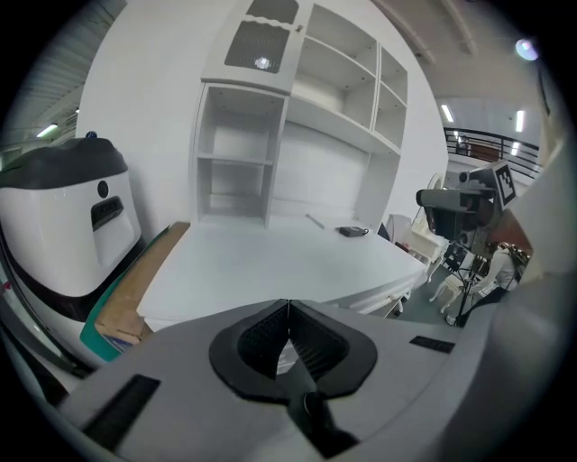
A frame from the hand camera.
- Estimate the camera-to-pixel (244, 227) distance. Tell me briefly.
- The distance from the camera to pixel (244, 227) is 51.2 cm.
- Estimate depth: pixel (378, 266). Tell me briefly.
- The distance from the camera to pixel (378, 266) is 42.7 cm.
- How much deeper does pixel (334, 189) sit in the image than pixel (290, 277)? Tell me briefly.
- Seen from the camera, pixel (334, 189) lies further off than pixel (290, 277) by about 54.2 cm.
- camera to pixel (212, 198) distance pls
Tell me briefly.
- Looking through the camera, pixel (212, 198) is about 64.3 cm away.
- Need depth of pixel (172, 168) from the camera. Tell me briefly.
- Measured from the camera, pixel (172, 168) is 51.6 cm away.
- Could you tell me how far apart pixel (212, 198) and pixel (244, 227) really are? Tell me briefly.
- Straight-line distance, pixel (212, 198) to pixel (244, 227): 30.5 cm.
